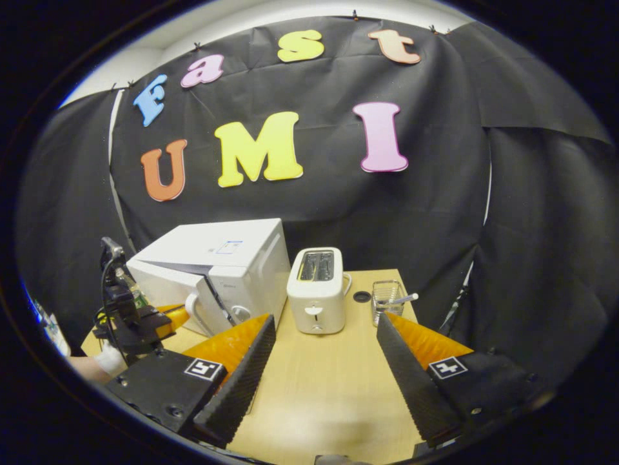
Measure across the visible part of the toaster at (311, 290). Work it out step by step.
True size ≈ 12.9 cm
Edges: (286, 290), (346, 290)
Size in pixels = 346 - 286 = 60 px
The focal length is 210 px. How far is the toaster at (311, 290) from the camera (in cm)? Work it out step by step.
Distance = focal length · true size / size in pixels = 210 · 12.9 / 60 = 45.1 cm
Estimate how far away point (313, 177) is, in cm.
72.4
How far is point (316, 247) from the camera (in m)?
0.812
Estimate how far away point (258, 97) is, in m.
0.612
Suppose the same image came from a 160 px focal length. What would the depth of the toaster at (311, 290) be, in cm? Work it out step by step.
Distance = focal length · true size / size in pixels = 160 · 12.9 / 60 = 34.4 cm
